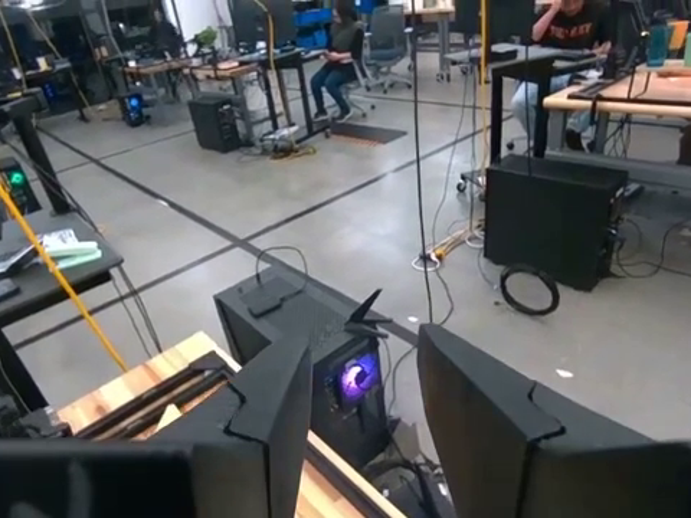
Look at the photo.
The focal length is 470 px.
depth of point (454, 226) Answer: 327.7 centimeters.
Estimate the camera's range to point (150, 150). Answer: 605.8 centimeters, roughly.
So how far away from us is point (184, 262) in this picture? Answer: 335.9 centimeters or so.
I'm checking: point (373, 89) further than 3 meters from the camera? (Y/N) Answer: Y
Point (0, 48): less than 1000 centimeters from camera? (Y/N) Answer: Y
